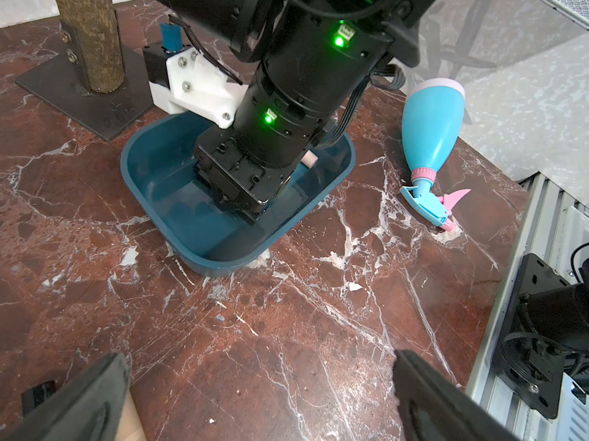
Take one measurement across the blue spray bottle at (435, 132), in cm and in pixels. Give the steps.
True size: about 21.1 cm
Edges: (434, 225), (437, 78)
Size in the image = sqrt((437 - 434)^2 + (225 - 78)^2) = 147 px
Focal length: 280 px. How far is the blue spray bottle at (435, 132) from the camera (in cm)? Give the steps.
Distance from the camera = focal length * true size / size in the image = 280 * 21.1 / 147 = 40.2 cm
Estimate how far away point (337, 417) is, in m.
0.253
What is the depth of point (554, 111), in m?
0.469
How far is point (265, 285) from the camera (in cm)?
29.6
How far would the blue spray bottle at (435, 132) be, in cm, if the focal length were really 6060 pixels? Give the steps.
Distance from the camera = focal length * true size / size in the image = 6060 * 21.1 / 147 = 869.8 cm
